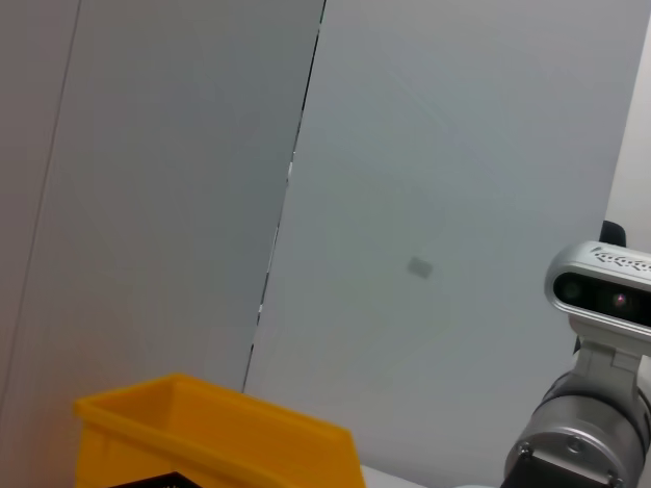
The range from the camera to pixel (467,265) is 79.3 cm.
The camera is separated from pixel (282,174) by 81.8 cm.
Of pixel (81,154) and pixel (405,277), the one farther from the camera is pixel (405,277).
Of pixel (537,260) and pixel (134,103), the one nearer the lens is pixel (134,103).
The distance from the camera to pixel (631,219) is 222.9 cm.
